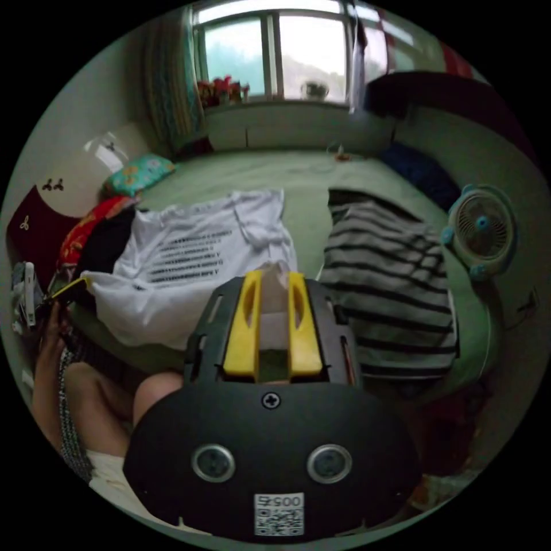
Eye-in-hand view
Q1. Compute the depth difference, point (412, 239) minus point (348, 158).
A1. -72 centimeters

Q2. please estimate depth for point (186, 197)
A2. 67 centimeters

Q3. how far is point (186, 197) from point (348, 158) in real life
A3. 120 centimeters

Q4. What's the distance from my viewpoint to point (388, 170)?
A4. 91 centimeters

